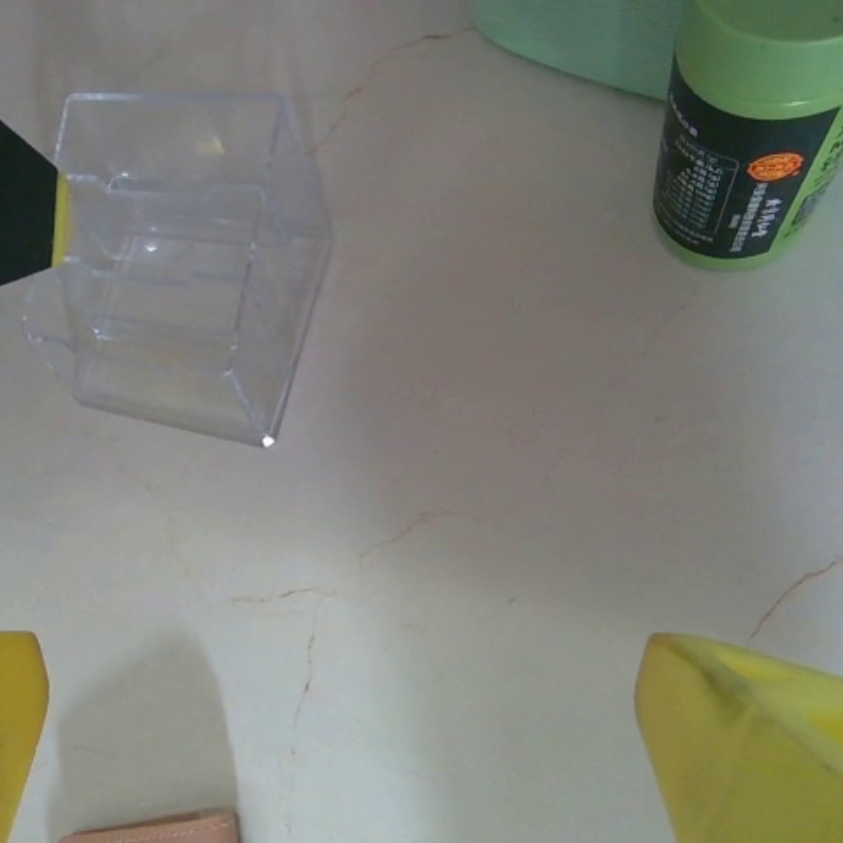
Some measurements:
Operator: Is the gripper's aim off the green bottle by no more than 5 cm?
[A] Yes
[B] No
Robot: B
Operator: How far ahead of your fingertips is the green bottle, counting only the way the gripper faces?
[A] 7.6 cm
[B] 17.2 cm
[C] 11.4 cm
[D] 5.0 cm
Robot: C
